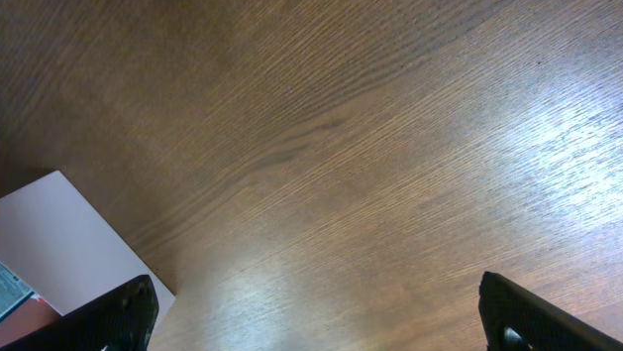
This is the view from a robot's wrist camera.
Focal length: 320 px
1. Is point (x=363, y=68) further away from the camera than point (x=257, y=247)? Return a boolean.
False
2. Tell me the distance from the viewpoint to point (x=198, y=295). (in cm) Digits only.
37.8
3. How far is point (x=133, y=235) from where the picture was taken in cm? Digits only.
34.8
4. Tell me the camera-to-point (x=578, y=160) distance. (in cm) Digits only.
24.2
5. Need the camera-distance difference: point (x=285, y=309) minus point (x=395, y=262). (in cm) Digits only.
5.5
